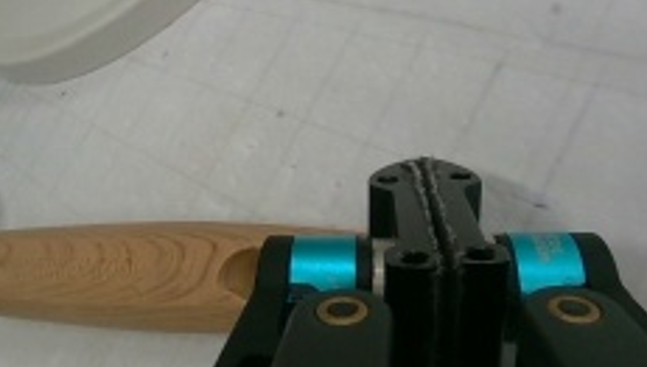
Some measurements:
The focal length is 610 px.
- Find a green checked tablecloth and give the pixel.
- The camera can't see the green checked tablecloth from here.
- I'm wondering how far the spot at column 85, row 32 is from the handle at column 99, row 275. Roughly is fine.
- 10 cm.
